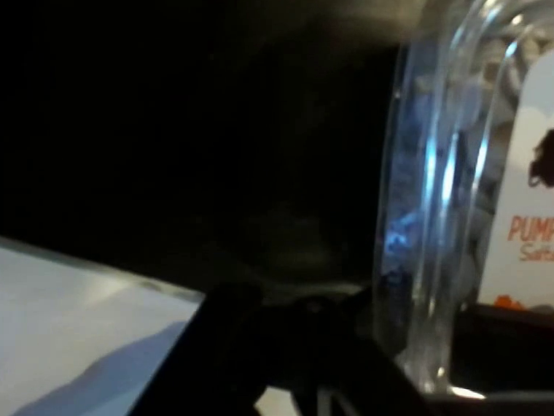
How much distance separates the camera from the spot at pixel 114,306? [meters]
0.178 m
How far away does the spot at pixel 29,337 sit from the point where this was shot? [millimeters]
175 mm
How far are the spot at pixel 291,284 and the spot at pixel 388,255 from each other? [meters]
0.063 m
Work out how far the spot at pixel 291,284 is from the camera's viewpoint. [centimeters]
19.1 cm
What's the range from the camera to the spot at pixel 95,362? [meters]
0.181 m
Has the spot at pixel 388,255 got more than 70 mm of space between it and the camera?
Yes
